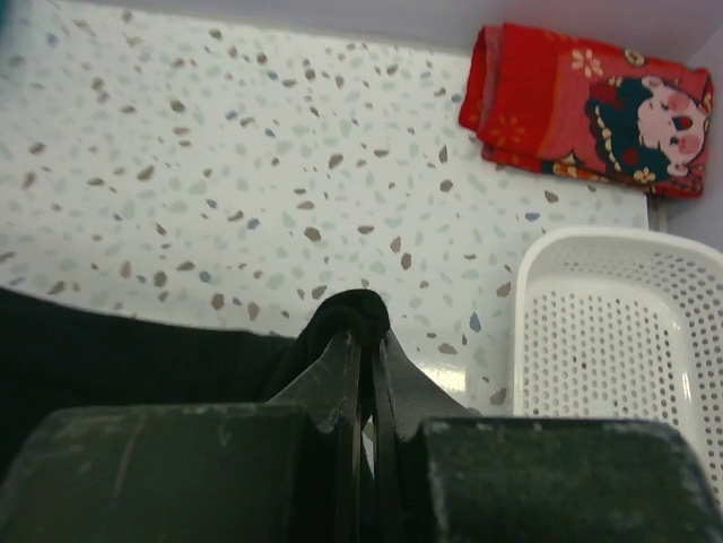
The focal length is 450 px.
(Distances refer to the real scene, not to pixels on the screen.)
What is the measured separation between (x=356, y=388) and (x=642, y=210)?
60.6 centimetres

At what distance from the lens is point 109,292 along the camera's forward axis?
513mm

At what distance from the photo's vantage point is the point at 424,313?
51.4 cm

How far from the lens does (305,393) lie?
8.6cm

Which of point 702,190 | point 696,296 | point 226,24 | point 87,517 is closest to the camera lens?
point 87,517

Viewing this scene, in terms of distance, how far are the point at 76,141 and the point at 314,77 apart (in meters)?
0.335

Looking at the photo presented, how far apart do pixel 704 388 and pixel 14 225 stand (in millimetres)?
818

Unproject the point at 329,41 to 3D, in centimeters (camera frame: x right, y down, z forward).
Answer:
(-6.1, -35.1, 65.4)

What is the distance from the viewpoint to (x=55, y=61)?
25.06 inches

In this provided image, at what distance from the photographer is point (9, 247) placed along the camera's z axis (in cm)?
53.0

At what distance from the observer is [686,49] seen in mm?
586

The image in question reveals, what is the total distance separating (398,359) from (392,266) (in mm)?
429

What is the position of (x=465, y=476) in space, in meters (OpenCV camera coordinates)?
(0.007, 0.014, 0.031)

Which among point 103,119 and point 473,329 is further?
point 103,119

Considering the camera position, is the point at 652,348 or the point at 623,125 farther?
the point at 623,125

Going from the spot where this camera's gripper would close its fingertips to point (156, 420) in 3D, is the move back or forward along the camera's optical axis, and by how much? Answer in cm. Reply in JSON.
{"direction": "back", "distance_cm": 11.6}

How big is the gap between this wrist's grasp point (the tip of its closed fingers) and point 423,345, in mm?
361

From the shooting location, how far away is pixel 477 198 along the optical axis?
1.874ft

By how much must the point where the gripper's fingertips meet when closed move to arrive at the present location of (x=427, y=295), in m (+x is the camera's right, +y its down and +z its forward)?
(0.068, 0.002, 0.373)

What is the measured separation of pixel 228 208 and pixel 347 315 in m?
0.467

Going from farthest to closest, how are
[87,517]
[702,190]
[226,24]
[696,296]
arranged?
[226,24] > [702,190] > [696,296] > [87,517]

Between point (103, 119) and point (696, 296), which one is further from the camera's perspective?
point (103, 119)

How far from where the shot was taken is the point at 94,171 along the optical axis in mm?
572

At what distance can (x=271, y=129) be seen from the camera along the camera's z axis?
60.3 centimetres

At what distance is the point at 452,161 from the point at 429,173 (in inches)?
1.46

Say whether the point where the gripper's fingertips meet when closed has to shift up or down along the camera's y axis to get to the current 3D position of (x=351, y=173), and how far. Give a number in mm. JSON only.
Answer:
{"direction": "up", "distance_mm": 155}

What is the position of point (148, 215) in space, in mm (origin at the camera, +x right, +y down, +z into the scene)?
(-277, -79, 551)
